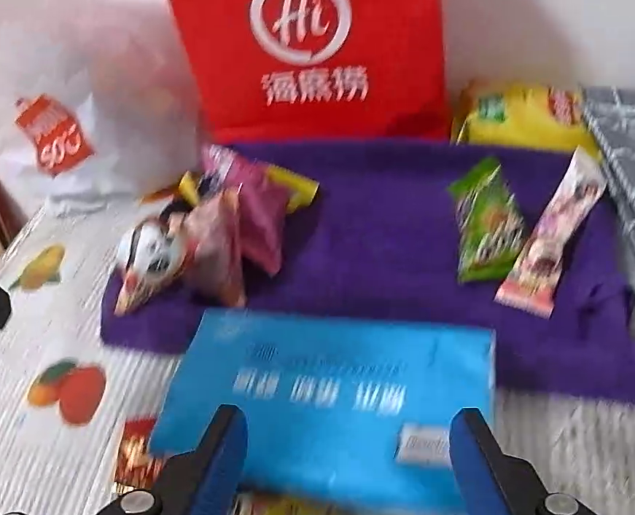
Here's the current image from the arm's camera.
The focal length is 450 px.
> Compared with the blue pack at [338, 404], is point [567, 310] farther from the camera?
yes
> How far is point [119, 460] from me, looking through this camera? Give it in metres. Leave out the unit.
0.221
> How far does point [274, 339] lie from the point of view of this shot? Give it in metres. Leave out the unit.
0.215
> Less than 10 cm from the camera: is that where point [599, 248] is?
no
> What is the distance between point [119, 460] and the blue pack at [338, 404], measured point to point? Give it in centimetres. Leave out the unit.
14.0
